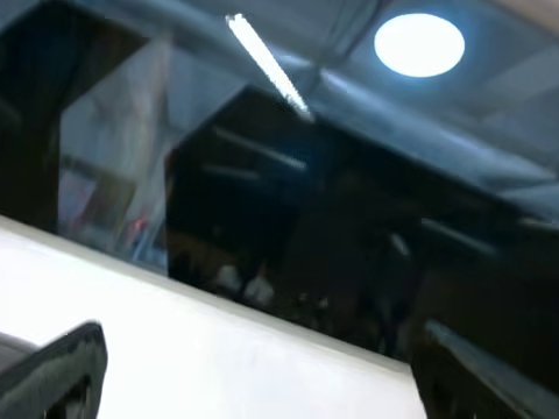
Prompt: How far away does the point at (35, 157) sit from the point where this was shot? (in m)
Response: 0.953 metres

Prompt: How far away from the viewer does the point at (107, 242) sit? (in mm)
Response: 865 millimetres

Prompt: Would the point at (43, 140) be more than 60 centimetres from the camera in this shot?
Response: yep

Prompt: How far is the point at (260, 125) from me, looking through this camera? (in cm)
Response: 117.1 centimetres

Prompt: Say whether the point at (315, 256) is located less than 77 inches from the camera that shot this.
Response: yep

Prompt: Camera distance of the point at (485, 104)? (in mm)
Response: 1316 millimetres

